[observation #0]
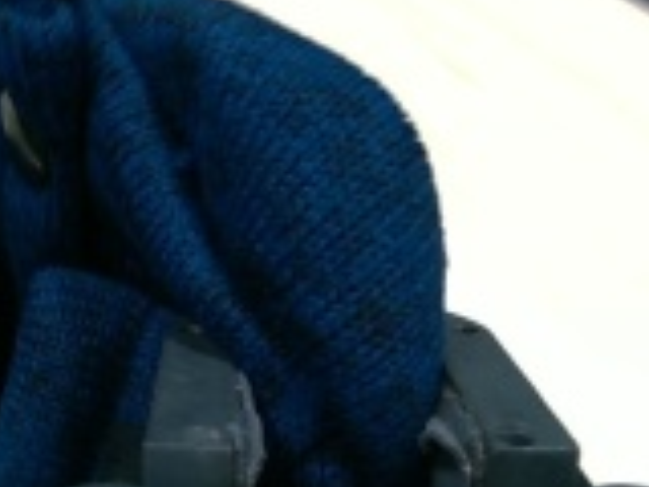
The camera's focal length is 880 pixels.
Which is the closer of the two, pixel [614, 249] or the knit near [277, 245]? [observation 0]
knit near [277, 245]
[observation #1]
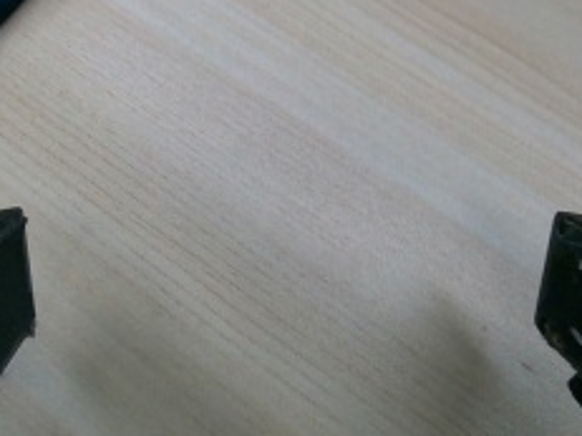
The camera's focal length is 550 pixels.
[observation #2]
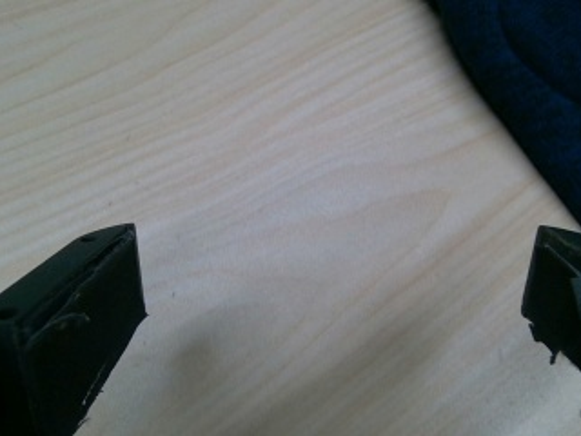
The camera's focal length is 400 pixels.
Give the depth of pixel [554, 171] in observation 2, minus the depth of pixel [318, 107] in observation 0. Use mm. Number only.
54
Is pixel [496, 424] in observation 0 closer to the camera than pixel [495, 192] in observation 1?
yes
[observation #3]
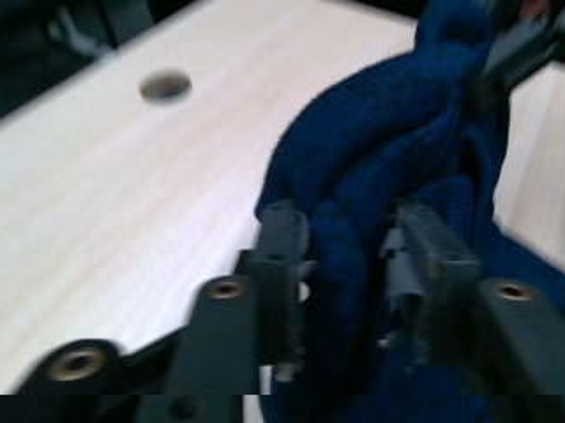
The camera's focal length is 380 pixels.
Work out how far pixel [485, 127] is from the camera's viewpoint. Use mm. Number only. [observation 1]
132
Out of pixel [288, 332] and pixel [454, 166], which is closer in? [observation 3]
pixel [288, 332]
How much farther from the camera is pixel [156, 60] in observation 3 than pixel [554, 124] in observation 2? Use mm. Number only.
272
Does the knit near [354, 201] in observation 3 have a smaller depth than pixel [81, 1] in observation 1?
yes
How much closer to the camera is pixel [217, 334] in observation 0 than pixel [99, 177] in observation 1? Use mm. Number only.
30
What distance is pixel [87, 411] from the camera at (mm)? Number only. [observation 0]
98
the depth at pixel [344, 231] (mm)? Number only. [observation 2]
133
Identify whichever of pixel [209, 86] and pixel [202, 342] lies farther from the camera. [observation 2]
pixel [209, 86]
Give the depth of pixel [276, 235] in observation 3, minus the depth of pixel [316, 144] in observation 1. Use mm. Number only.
-38
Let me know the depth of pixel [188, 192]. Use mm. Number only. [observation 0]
91
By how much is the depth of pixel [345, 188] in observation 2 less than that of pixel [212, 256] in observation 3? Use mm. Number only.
126
